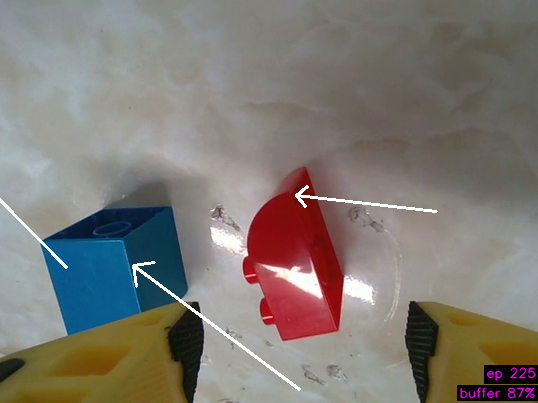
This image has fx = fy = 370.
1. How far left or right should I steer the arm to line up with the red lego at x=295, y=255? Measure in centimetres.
Something like 0.3cm to the left.
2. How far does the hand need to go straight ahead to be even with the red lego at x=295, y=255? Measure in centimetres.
2.0cm.
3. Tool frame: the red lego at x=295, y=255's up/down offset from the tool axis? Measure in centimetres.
Shift 0.5cm up to line up.
